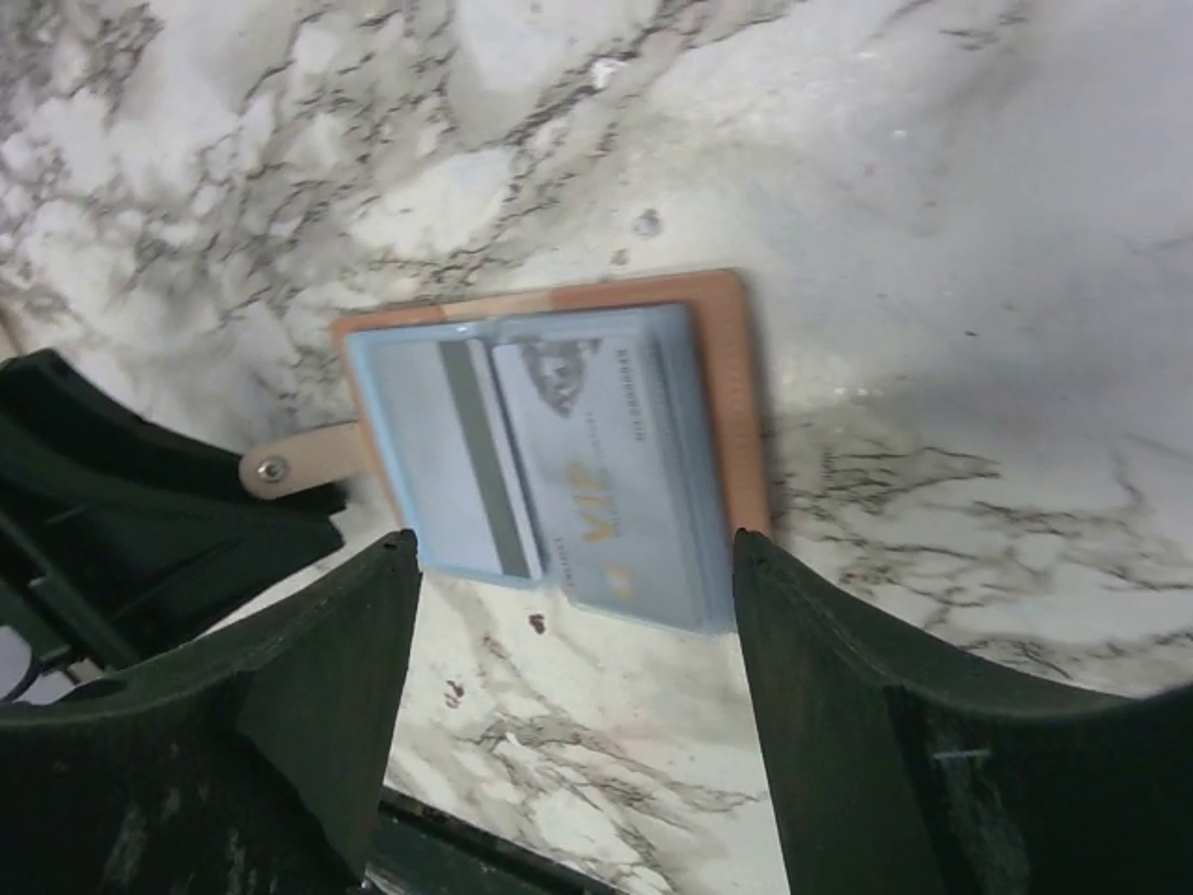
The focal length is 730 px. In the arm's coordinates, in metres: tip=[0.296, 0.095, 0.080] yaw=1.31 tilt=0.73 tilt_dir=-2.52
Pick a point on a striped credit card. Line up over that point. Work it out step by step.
Striped credit card: at (429, 392)
Going straight down, the gripper lands at: (696, 456)
Offset right in the image ≈ -0.099 m
Offset up in the image ≈ -0.003 m
Image right, in the arm's axes = (cos(yaw), sin(yaw)) = (cos(1.31), sin(1.31)) = (0.258, 0.966)
Image up, in the arm's axes = (-sin(yaw), cos(yaw)) = (-0.966, 0.258)
Move = offset right × image right + offset up × image up = -0.099 × (0.258, 0.966) + (-0.003) × (-0.966, 0.258) = (-0.023, -0.096) m
Goal = tip + move = (0.296, 0.095) + (-0.023, -0.096) = (0.273, -0.001) m
Distance to move = √((-0.023)² + (-0.096)²) = 0.099 m
Lined up before moving (within 0.02 m)? 0.099 ≥ 0.02, so no
